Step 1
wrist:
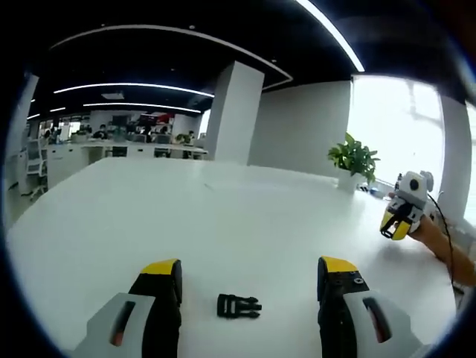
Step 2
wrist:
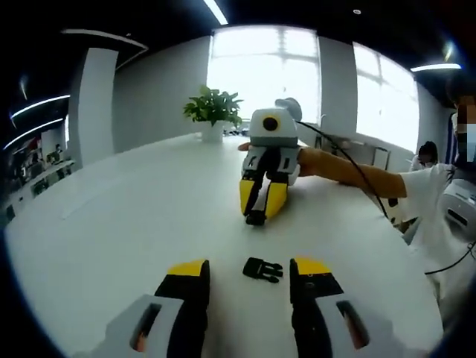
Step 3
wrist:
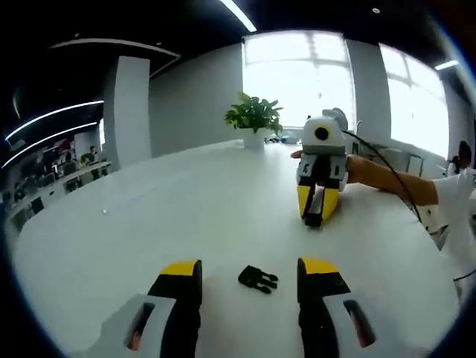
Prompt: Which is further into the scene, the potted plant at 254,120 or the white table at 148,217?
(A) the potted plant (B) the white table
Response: A

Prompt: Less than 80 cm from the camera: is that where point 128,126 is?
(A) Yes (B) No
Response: B

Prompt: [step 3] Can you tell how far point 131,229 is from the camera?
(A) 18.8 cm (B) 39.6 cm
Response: A

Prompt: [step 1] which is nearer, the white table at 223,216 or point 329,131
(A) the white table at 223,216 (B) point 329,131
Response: A

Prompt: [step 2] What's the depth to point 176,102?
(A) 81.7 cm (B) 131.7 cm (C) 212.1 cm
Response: C

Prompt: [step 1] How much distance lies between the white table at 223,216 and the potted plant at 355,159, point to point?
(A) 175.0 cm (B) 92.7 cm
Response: B

